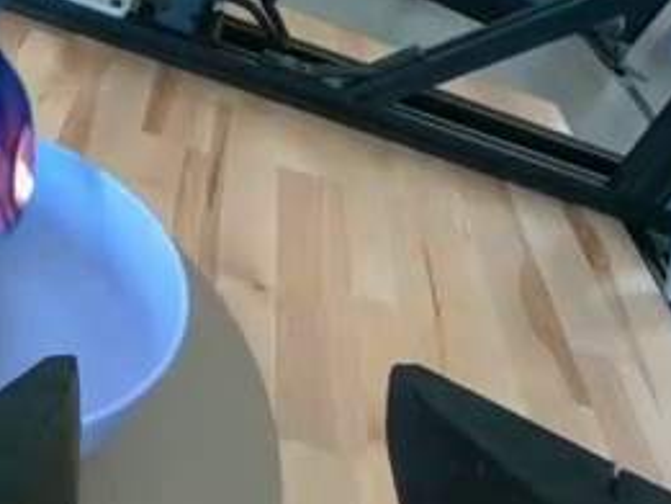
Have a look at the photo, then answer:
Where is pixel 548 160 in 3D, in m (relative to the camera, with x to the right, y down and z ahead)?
(0.152, -0.067, 0.656)

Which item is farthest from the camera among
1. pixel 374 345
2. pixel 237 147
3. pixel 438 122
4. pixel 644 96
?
pixel 644 96

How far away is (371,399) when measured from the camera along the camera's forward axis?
1.298ft

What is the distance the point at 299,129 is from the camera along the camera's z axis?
56.9 centimetres

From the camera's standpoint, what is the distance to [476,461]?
0.086 meters

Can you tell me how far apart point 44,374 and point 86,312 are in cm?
22.3

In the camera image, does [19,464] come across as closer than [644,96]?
Yes

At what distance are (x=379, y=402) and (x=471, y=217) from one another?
8.37 inches

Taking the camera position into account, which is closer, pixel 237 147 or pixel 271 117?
pixel 237 147

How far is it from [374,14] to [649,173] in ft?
1.097

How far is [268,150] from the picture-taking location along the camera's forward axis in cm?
53.1

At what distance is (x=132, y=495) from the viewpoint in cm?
29.6

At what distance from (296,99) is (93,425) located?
15.81 inches

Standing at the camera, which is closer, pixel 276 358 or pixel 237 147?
pixel 276 358

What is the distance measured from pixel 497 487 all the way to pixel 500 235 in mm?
499

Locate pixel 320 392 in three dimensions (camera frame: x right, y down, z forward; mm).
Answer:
(-9, 63, 383)

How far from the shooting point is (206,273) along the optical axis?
41.2cm

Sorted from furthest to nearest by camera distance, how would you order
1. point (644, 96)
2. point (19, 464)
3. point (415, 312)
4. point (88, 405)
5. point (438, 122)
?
1. point (644, 96)
2. point (438, 122)
3. point (415, 312)
4. point (88, 405)
5. point (19, 464)

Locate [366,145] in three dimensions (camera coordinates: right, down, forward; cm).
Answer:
(1.8, -7.4, 59.2)

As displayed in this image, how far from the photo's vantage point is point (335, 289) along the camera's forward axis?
0.450 meters

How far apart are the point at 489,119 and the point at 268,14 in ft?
0.612

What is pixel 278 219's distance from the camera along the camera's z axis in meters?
0.476

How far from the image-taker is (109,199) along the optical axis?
30.5 centimetres
